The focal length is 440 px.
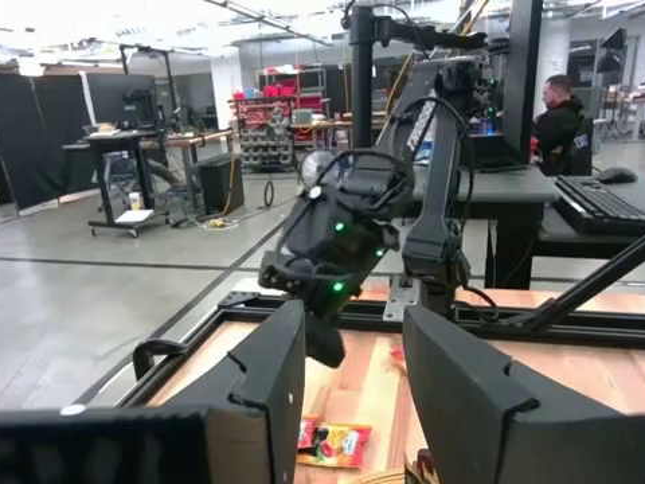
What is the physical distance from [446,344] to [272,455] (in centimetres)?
3.7

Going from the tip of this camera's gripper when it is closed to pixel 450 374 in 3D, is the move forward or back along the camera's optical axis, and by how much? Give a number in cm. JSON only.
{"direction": "back", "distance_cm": 3.2}

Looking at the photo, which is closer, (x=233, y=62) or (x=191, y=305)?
(x=191, y=305)

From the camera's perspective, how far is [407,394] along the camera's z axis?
53.0 centimetres

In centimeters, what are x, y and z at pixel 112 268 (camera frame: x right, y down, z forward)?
(-153.3, 19.2, 314.4)

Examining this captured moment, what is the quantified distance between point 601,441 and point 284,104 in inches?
207.65

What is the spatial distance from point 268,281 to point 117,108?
12.554 feet

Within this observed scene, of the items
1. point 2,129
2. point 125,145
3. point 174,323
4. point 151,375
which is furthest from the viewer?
point 2,129

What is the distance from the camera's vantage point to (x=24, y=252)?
11.746ft

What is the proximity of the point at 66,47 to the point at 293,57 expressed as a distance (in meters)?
2.606

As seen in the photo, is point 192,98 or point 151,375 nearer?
point 151,375

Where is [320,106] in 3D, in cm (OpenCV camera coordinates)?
(-2.6, -157.1, 508.1)

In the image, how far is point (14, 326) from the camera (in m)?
2.428

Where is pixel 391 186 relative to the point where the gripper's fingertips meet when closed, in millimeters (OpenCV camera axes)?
(64, -79, 355)

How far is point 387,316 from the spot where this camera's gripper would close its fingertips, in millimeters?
577

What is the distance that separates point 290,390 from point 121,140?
4037 millimetres

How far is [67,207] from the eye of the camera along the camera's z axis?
191.48 inches

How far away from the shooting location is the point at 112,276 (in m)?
3.009

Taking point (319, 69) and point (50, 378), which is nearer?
point (50, 378)

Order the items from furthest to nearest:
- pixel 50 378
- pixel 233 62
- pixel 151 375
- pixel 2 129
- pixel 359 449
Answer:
pixel 233 62, pixel 2 129, pixel 50 378, pixel 151 375, pixel 359 449

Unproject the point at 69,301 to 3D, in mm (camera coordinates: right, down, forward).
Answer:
(-1570, 371, 2663)

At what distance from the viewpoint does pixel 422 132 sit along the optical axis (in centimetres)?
52.6

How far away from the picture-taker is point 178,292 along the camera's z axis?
2712mm

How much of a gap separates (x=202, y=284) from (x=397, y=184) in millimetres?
2509

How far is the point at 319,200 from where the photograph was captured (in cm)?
43.9

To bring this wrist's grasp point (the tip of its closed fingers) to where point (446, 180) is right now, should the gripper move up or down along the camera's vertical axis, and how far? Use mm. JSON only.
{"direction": "up", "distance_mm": 102}

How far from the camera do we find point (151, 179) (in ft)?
13.099
